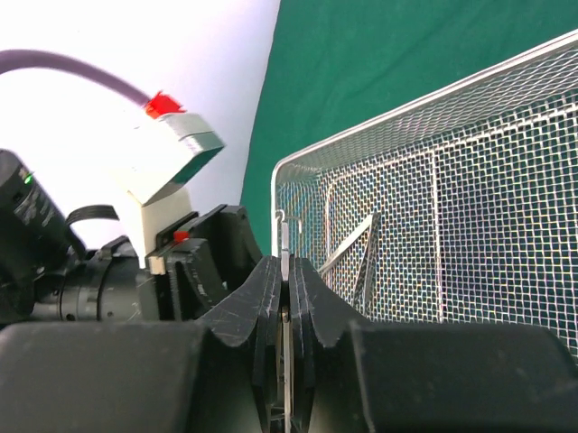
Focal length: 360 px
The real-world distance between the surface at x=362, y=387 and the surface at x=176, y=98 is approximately 621 millimetres.
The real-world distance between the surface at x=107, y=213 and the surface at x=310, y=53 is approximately 398 millimetres.
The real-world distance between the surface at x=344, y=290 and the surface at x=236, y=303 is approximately 333 millimetres.
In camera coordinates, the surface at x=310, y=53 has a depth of 500 millimetres.
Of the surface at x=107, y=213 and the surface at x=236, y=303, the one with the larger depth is the surface at x=107, y=213.
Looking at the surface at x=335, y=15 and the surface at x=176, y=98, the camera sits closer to the surface at x=335, y=15.
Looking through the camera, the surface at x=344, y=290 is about 408 millimetres away.
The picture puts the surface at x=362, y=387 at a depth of 30 millimetres.
